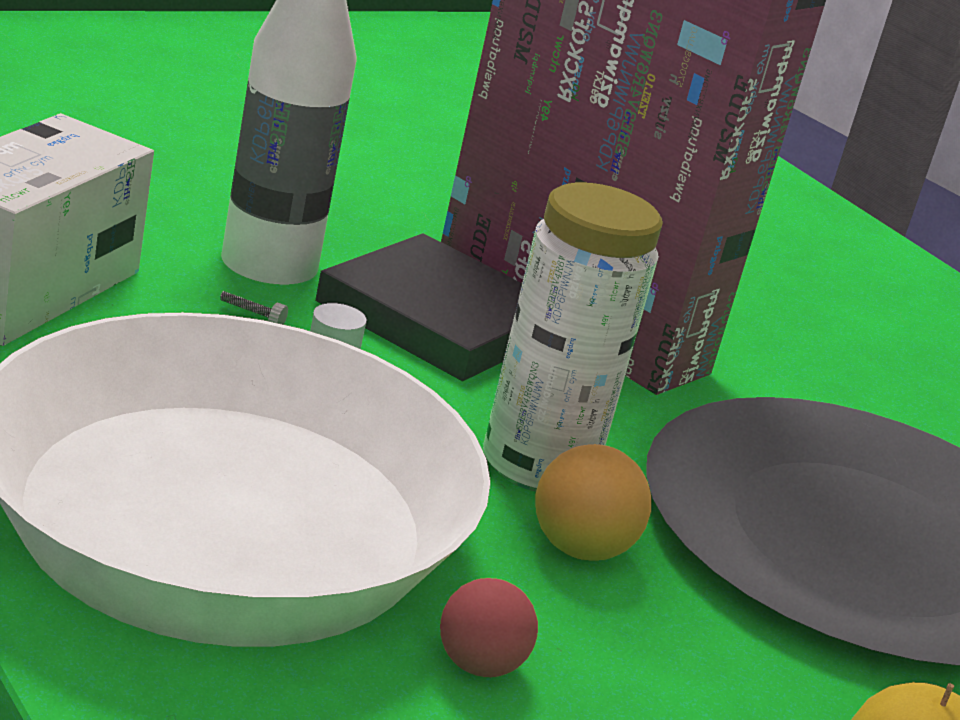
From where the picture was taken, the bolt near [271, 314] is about 101.3 centimetres away.
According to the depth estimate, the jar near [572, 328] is 87.4 centimetres from the camera.
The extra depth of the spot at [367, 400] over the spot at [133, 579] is 19.2 centimetres.
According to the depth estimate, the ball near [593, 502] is 84.5 centimetres from the camera.
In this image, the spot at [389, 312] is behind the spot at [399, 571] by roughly 19.8 centimetres.
